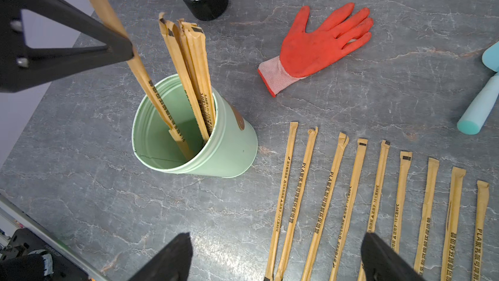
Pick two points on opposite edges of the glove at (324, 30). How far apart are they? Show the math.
True span ≈ 22.1 cm
Opposite edges: (258, 69), (365, 7)
Apparent span = √((365 − 258)² + (69 − 7)²) = 124 px
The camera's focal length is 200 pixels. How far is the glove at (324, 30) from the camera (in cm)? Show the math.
Distance from the camera = focal length × true span ÷ apparent span = 200 × 22.1 ÷ 124 = 35.6 cm
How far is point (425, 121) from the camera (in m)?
0.315
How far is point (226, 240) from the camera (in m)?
0.328
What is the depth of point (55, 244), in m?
0.385
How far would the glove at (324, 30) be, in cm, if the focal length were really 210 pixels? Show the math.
Distance from the camera = focal length × true span ÷ apparent span = 210 × 22.1 ÷ 124 = 37.4 cm
